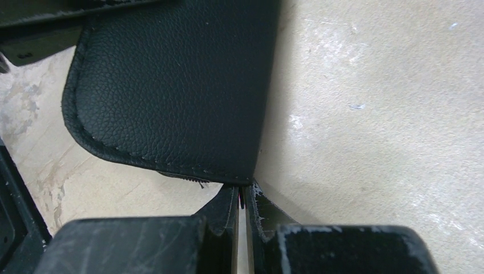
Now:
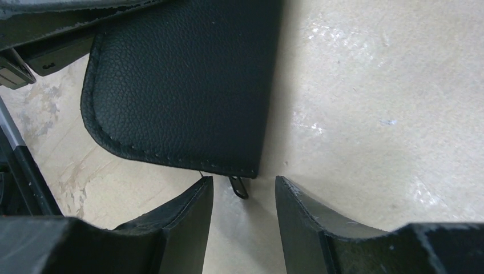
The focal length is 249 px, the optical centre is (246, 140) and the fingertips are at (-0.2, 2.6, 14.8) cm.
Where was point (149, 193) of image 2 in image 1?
[127, 187]
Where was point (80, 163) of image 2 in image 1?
[59, 160]
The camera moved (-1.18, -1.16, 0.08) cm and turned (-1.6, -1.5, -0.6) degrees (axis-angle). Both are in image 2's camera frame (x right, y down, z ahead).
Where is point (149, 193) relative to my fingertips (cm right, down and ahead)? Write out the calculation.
Match in image 1: (127, 187)
Lens distortion: small
Corrected for the turn = (127, 187) rotated by (1.6, 1.5, 0.6) degrees = (135, 178)
Disparity in y = 178 - 193 = -15 px
Pixels from centre = 178 - 140 = 38 px
Depth = (focal length × move down - pixels from centre × move ahead) / disparity = (249 × (-1.16) - 38 × 0.08) / (-15) = (-288.84 - 3.04) / (-15) = -291.88 / (-15) = 19.5 cm
Right of the camera = (x - centre x) × depth / focal length = (149 - 246) × 19.5 / 249 = -7.6 cm
Down from the camera = (y - centre y) × depth / focal length = (193 - 140) × 19.5 / 249 = 4.2 cm
Offset = (right, down, depth) - fingertips = (-7.6, 4.2, 19.5) - (-0.2, 2.6, 14.8) = (-7.4, 1.6, 4.7) cm
Between the fingers? no
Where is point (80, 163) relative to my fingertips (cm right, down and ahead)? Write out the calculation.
Match in image 1: (59, 160)
Lens distortion: small
Corrected for the turn = (59, 160) rotated by (1.6, 1.5, 0.6) degrees = (69, 151)
Disparity in y = 151 - 163 = -12 px
Pixels from centre = 151 - 140 = 11 px
Depth = (focal length × move down - pixels from centre × move ahead) / disparity = (249 × (-1.16) - 11 × 0.08) / (-12) = (-288.84 - 0.88) / (-12) = -289.72 / (-12) = 24.1 cm
Right of the camera ≈ -16.3 cm
Down from the camera ≈ 2.3 cm
Offset = (right, down, depth) - fingertips = (-16.3, 2.3, 24.1) - (-0.2, 2.6, 14.8) = (-16.1, -0.3, 9.3) cm
Between the fingers? no
